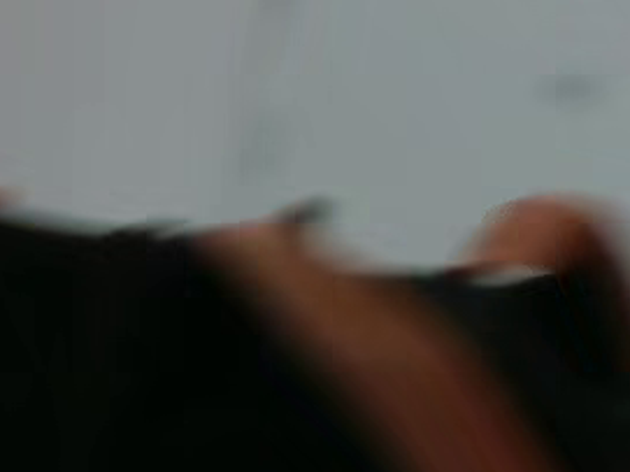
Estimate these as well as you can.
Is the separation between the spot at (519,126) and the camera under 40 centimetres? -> no
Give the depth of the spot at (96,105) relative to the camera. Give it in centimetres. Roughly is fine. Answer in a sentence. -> The camera is separated from the spot at (96,105) by 72 centimetres.
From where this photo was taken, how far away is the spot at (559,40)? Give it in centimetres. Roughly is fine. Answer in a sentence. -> The spot at (559,40) is at a depth of 92 centimetres.
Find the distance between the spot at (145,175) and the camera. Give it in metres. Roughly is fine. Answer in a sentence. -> The camera is separated from the spot at (145,175) by 0.79 metres.
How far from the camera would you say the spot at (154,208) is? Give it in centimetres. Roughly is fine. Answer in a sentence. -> The estimated depth of the spot at (154,208) from the camera is 80 centimetres.
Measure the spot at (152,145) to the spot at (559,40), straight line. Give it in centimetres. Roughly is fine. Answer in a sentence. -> The direct distance between the spot at (152,145) and the spot at (559,40) works out to 29 centimetres.
